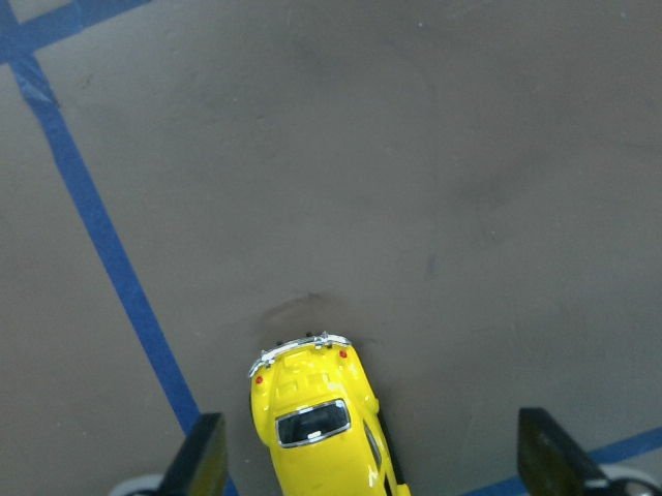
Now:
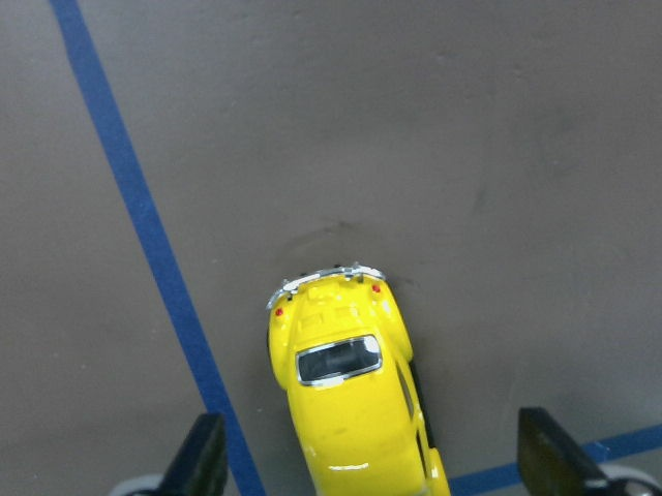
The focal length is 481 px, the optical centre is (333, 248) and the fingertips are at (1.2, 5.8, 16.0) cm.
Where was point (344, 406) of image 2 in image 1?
[320, 464]
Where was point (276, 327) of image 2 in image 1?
[257, 393]
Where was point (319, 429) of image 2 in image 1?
[299, 485]
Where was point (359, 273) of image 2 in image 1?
[328, 341]
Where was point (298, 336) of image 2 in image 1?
[277, 402]
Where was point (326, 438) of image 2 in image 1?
[305, 493]
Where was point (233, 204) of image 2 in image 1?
[212, 283]
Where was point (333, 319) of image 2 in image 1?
[306, 386]
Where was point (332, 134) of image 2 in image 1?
[297, 219]
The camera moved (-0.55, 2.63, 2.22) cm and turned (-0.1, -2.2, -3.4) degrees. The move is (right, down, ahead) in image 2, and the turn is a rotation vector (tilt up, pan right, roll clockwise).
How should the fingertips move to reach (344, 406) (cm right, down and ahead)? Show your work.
In image 1: (320, 464)
Lens distortion: small
Without the rotation = (320, 464) rotated by (0.1, 2.2, 3.4) degrees = (326, 462)
Disparity in y = 462 − 406 = 56 px
Pixels from centre = 462 − 248 = 214 px
Depth = (focal length × move down − pixels from centre × move ahead) / disparity = (481 × 2.63 − 214 × 2.22) / 56 = (1265.03 − 475.08) / 56 = 789.95 / 56 = 14.1 cm
Right of the camera = (x − centre x) × depth / focal length = (344 − 333) × 14.1 / 481 = 0.3 cm
Down from the camera = (y − centre y) × depth / focal length = (406 − 248) × 14.1 / 481 = 4.6 cm
Offset = (right, down, depth) − fingertips = (0.3, 4.6, 14.1) − (1.2, 5.8, 16.0) = (-0.9, -1.2, -1.9) cm
Between the fingers? maybe
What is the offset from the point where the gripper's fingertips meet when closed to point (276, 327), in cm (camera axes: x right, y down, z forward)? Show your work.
In image 1: (257, 393)
Lens distortion: small
Without the rotation = (257, 393) rotated by (0.1, 2.2, 3.4) degrees = (267, 387)
Disparity in y = 387 − 327 = 60 px
Pixels from centre = 387 − 248 = 139 px
Depth = (focal length × move down − pixels from centre × move ahead) / disparity = (481 × 2.63 − 139 × 2.22) / 60 = (1265.03 − 308.58) / 60 = 956.45 / 60 = 15.9 cm
Right of the camera = (x − centre x) × depth / focal length = (276 − 333) × 15.9 / 481 = -1.9 cm
Down from the camera = (y − centre y) × depth / focal length = (327 − 248) × 15.9 / 481 = 2.6 cm
Offset = (right, down, depth) − fingertips = (-1.9, 2.6, 15.9) − (1.2, 5.8, 16.0) = (-3.1, -3.2, -0.1) cm
Between the fingers? no
